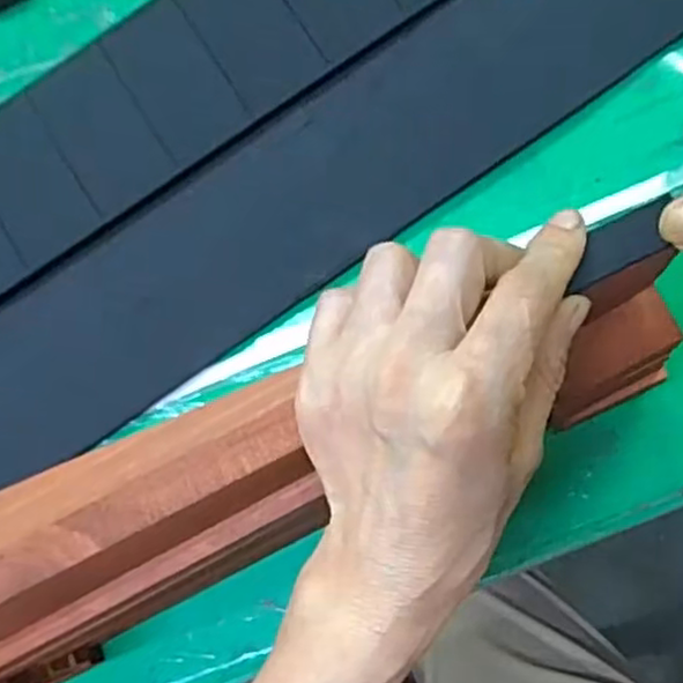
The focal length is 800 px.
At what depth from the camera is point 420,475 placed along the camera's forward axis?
0.216 m

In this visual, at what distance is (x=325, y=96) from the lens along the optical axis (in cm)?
46.7

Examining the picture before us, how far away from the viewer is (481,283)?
0.747 ft

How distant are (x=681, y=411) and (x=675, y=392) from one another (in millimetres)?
10

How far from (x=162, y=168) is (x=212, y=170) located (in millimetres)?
26

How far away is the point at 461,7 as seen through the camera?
1.510ft

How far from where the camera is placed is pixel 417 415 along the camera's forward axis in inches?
8.36

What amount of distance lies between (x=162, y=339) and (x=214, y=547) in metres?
0.174

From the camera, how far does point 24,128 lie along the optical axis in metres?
0.493

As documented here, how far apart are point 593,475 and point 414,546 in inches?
7.60

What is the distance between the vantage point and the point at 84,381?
1.475 ft

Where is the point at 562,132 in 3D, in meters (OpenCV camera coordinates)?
(0.120, -0.109, 0.438)

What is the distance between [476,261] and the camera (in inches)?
8.90

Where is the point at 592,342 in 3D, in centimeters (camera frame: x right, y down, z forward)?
(9.5, 0.2, 29.4)

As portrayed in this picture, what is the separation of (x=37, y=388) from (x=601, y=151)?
32.7 centimetres

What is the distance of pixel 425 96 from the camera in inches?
18.27

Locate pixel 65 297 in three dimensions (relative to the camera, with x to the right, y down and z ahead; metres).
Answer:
(-0.148, -0.020, 0.460)
